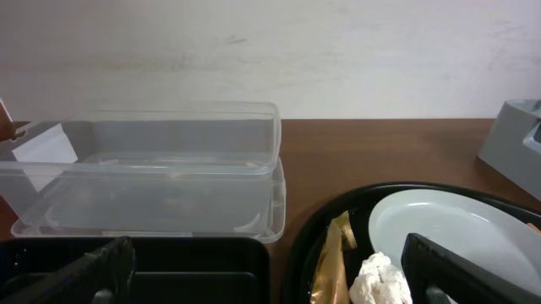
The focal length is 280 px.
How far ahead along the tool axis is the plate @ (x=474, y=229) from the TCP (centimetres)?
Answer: That'd be 18.3 centimetres.
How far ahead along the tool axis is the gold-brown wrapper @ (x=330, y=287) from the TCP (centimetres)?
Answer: That'd be 9.0 centimetres.
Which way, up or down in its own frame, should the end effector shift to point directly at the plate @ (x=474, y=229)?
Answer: In the gripper's frame, the vertical direction toward the plate @ (x=474, y=229) is down.
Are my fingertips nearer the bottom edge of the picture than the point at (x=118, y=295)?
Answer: No.
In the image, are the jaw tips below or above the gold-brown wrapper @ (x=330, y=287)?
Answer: In the image, the jaw tips are above the gold-brown wrapper @ (x=330, y=287).
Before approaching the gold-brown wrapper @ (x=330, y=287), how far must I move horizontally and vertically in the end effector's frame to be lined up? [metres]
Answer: It's 0.052 metres right and 0.137 metres down in the gripper's frame.
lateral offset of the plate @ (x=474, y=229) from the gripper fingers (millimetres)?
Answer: It comes to 246 millimetres right.
